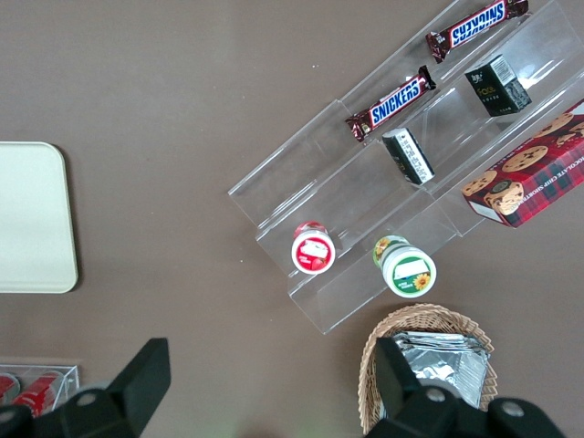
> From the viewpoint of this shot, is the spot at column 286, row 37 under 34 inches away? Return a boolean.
true
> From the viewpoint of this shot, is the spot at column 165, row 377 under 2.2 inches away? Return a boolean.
false
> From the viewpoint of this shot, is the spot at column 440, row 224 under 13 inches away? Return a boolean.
false
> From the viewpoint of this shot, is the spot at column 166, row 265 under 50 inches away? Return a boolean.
true
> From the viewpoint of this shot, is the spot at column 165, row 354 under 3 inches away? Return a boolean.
false
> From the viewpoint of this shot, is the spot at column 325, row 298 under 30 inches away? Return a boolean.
true
